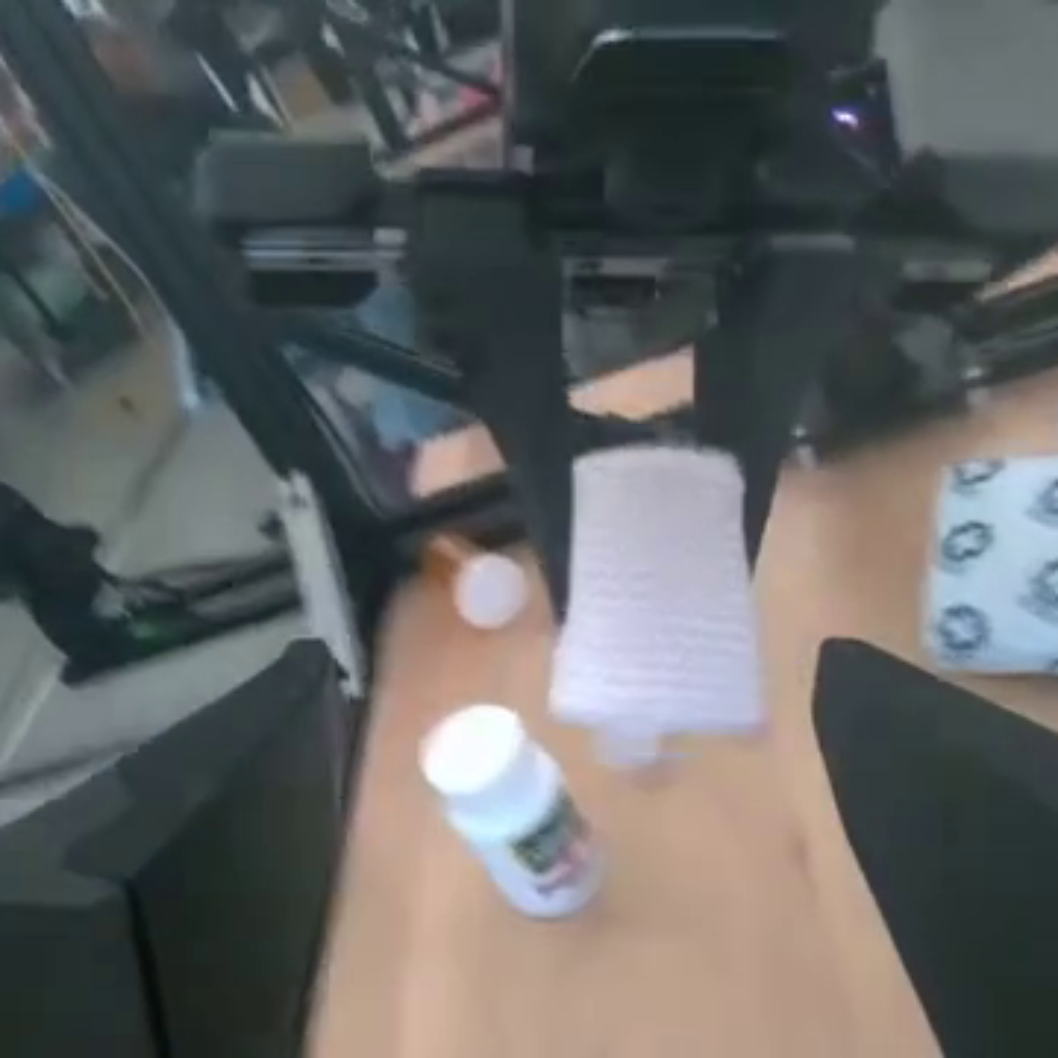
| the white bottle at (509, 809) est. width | 1.8 inches |
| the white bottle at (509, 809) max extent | 4.0 inches |
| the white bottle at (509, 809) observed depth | 15.2 inches |
